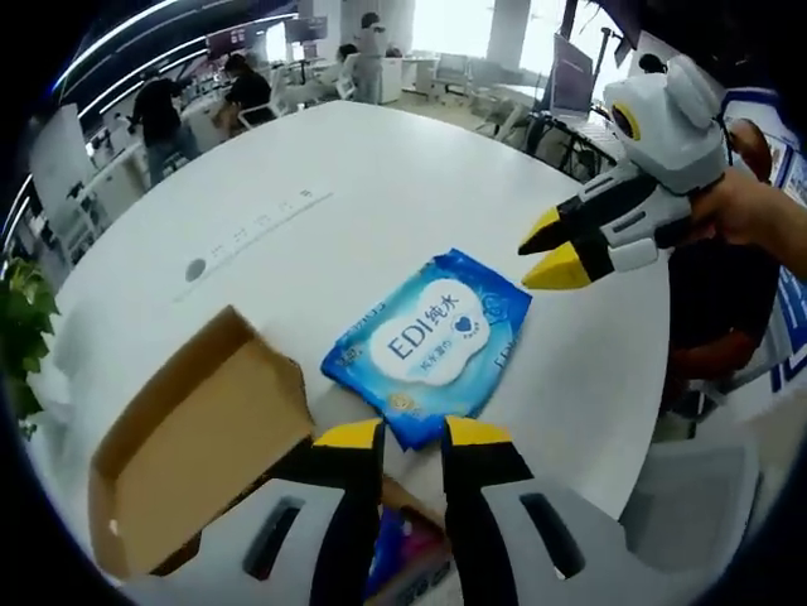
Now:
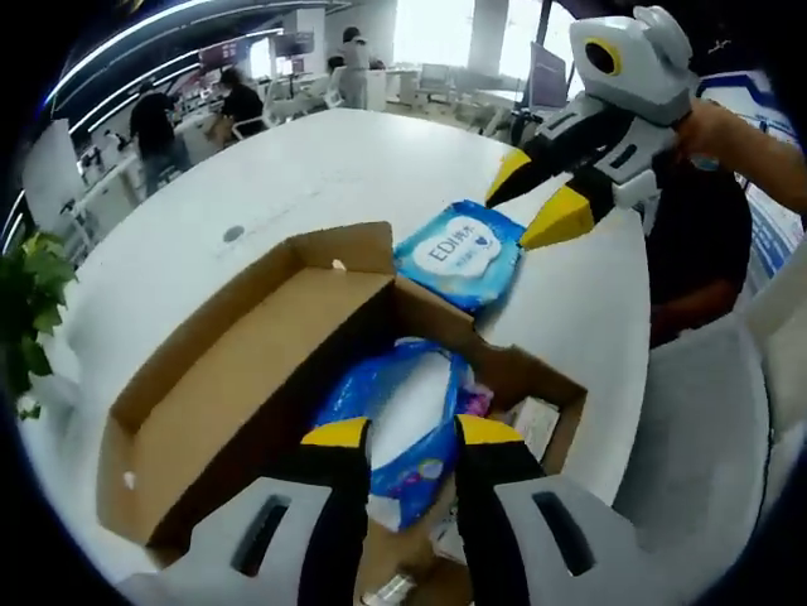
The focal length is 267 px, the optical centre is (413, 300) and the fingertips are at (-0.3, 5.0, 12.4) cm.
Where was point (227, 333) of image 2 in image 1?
[192, 394]
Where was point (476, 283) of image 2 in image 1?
[444, 394]
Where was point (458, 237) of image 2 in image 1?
[432, 318]
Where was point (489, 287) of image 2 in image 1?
[462, 398]
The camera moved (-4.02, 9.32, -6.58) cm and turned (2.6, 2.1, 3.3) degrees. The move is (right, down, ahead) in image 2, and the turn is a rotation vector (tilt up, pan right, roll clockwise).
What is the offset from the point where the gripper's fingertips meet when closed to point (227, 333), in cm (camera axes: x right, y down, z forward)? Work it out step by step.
In image 1: (192, 394)
Lens distortion: too large to triangulate
Depth ≈ 21.8 cm
Right of the camera ≈ -18.6 cm
Down from the camera ≈ 3.3 cm
From the fingertips = (right, down, depth) − fingertips = (-18.6, 3.3, 21.8) − (-0.3, 5.0, 12.4) = (-18.3, -1.7, 9.4) cm
Between the fingers? no
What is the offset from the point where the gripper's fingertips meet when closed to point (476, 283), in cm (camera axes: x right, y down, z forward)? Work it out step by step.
In image 1: (444, 394)
Lens distortion: small
With the camera's turn undone = (444, 394) rotated by (-2.6, -2.1, -3.3) degrees = (440, 406)
Parallax in y = 406 − 283 = 123 px
Pixels from centre = 406 − 300 = 106 px
Depth = (focal length × move down − pixels from centre × move ahead) ÷ parallax = (267 × 9.32 − 106 × (-6.58)) ÷ 123 = (2488.44 − (-697.48)) ÷ 123 = 3185.92 ÷ 123 = 25.9 cm
Right of the camera = (x − centre x) × depth ÷ focal length = (476 − 413) × 25.9 ÷ 267 = 6.1 cm
Down from the camera = (y − centre y) × depth ÷ focal length = (283 − 300) × 25.9 ÷ 267 = -1.6 cm
From the fingertips = (right, down, depth) − fingertips = (6.1, -1.6, 25.9) − (-0.3, 5.0, 12.4) = (6.4, -6.6, 13.5) cm
Between the fingers? no
